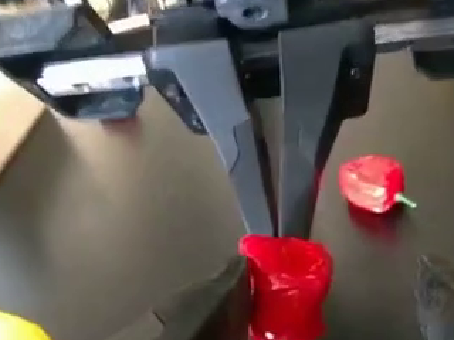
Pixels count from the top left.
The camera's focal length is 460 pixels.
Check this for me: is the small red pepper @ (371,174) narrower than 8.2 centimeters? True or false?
True
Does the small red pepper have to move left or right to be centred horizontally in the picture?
Left
